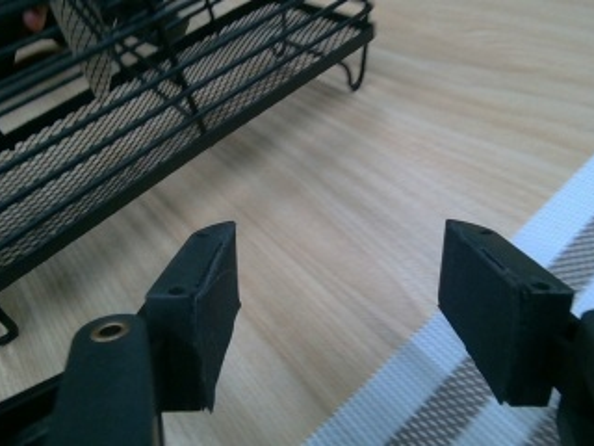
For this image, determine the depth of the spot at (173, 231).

17.0 centimeters

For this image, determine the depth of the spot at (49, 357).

14.3 centimeters

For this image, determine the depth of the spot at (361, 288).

13.7 centimeters

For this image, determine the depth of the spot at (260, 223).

16.4 centimeters

